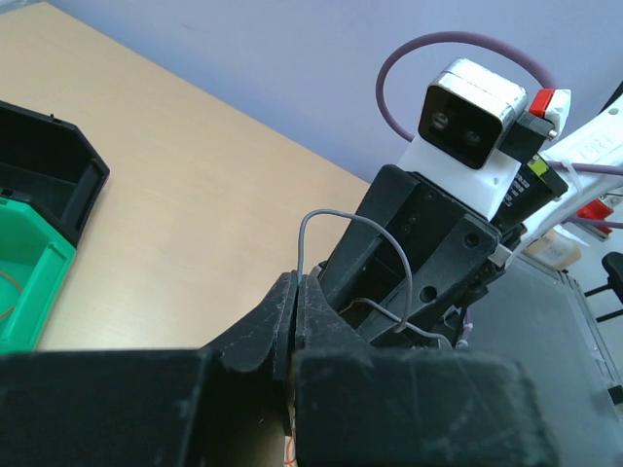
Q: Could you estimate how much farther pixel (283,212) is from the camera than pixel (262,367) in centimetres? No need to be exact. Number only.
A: 54
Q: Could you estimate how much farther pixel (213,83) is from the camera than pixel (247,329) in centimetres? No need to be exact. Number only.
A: 63
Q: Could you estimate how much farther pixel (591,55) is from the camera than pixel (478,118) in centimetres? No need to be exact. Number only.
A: 43
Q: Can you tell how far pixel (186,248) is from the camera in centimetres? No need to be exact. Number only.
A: 47
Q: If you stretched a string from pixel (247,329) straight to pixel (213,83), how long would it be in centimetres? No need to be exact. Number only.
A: 73
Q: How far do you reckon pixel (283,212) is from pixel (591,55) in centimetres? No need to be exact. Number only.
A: 56
